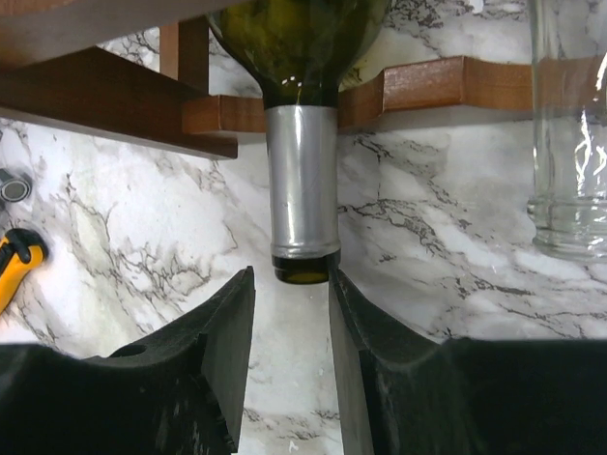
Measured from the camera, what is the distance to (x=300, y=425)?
195 mm

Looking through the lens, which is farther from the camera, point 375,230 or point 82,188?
point 82,188

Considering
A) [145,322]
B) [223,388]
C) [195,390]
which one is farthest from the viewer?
[145,322]

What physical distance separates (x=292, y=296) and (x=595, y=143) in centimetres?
13.9

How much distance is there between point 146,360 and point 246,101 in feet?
0.409

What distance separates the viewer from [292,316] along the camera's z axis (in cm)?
19.5

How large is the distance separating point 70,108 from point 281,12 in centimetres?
7.6

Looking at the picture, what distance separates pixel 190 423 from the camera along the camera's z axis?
69 millimetres

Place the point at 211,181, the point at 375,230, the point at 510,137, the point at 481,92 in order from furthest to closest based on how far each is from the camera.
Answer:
the point at 211,181 → the point at 375,230 → the point at 510,137 → the point at 481,92

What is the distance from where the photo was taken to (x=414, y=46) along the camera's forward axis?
0.165m

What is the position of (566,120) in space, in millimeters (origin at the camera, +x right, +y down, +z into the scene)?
(76, -31, 107)

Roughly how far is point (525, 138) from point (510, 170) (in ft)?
0.043

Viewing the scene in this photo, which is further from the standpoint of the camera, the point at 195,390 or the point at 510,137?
the point at 510,137

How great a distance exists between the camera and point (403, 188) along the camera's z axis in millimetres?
169

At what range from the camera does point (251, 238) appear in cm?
20.5

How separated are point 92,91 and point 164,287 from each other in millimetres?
136

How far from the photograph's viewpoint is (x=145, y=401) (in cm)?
5.1

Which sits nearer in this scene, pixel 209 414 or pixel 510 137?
pixel 209 414

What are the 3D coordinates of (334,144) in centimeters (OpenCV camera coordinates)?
(1.2, -3.2, 14.7)

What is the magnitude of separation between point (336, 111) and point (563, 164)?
78 millimetres

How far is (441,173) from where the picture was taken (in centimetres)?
16.1

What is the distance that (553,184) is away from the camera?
0.112m

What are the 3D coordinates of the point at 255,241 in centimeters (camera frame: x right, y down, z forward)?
(-2.6, 0.7, 20.5)
